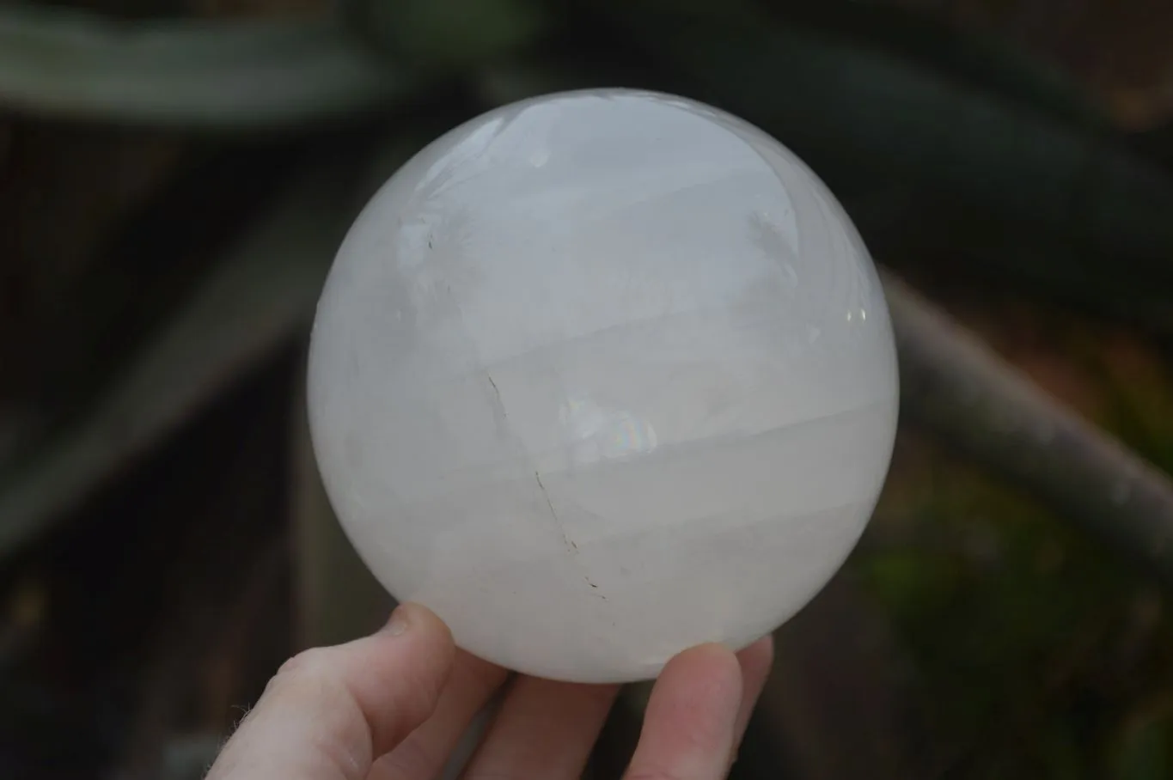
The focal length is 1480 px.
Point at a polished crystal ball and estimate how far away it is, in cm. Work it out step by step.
Location: (604, 385)
Edge pixels: (332, 497), (871, 272)
Size in pixels = sqrt((871 - 332)^2 + (497 - 272)^2) = 584 px
Actual size: about 10.4 cm
Depth = focal length * actual size / size in pixels = 1480 * 10.4 / 584 = 26.4 cm
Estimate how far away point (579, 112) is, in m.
0.276
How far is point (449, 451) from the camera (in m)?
0.261
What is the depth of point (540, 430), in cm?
25.5
